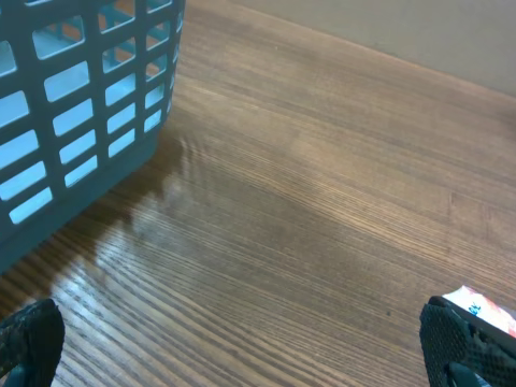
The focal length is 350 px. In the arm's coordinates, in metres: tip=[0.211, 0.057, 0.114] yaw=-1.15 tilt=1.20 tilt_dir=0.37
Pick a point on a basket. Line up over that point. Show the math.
Basket: at (36, 79)
Spot straight below the gripper: below the picture
Offset right in the picture ≈ -0.092 m
Offset up in the picture ≈ 0.099 m
Picture right, in the arm's axes = (cos(yaw), sin(yaw)) = (cos(-1.15), sin(-1.15)) = (0.408, -0.913)
Picture up, in the arm's axes = (-sin(yaw), cos(yaw)) = (0.913, 0.408)
Move = offset right × picture right + offset up × picture up = -0.092 × (0.408, -0.913) + 0.099 × (0.913, 0.408) = (0.053, 0.124) m
Goal = tip + move = (0.211, 0.057) + (0.053, 0.124) = (0.264, 0.181) m
Length of the move = √(0.053² + 0.124²) = 0.135 m
Already lined up (within 0.02 m)? 0.135 ≥ 0.02, so no
